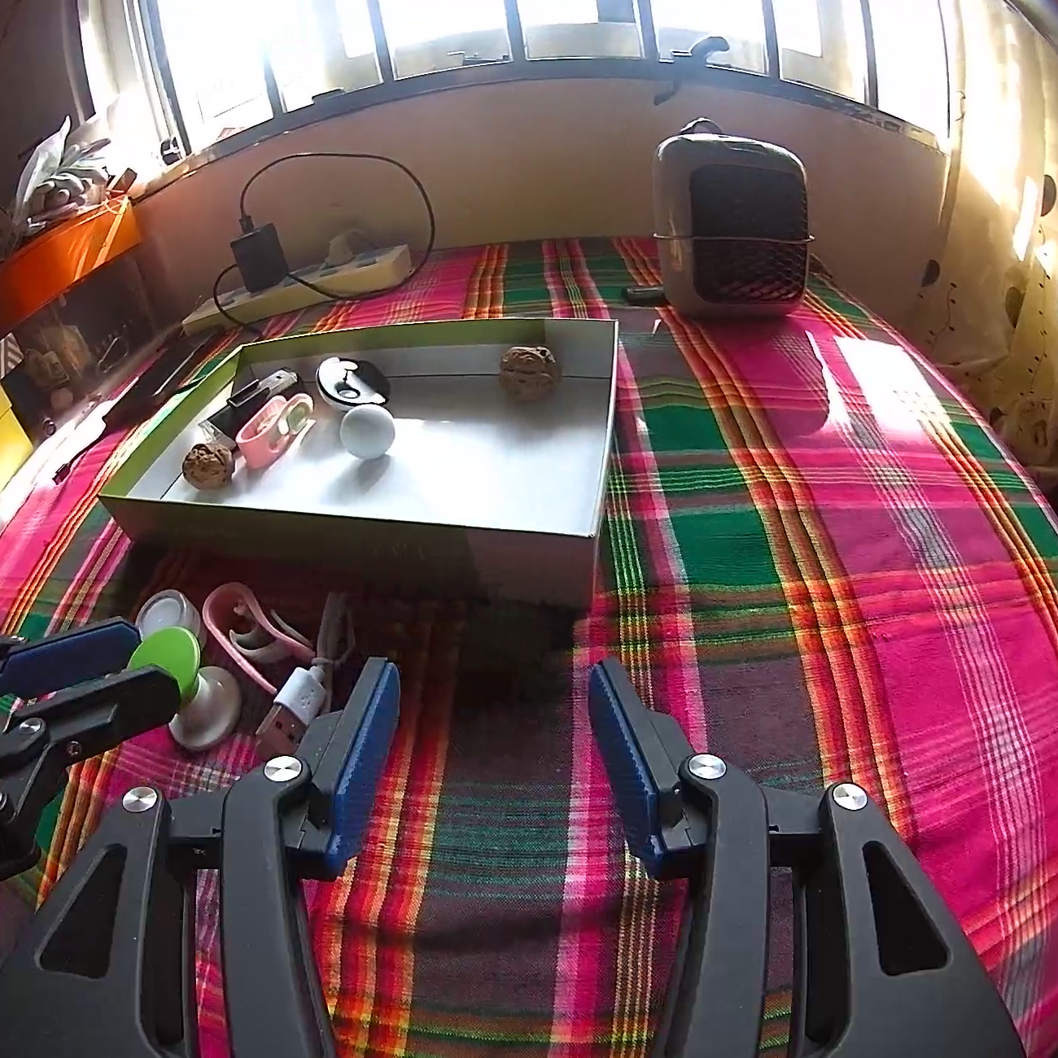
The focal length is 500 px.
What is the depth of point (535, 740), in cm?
13.7
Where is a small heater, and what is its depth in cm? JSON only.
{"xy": [729, 196], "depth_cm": 23.0}
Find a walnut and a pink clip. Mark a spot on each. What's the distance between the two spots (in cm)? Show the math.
Walnut: at (531, 373), depth ≈ 22.7 cm
Pink clip: at (268, 435), depth ≈ 24.0 cm
Difference across the image ≈ 13.7 cm
Depth difference = 24.0 - 22.7 = 1.3 cm
Distance = √(difference across the image² + depth difference²) = √(13.7² + 1.3²) = 13.8 cm
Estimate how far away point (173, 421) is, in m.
0.245
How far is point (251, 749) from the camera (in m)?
0.143
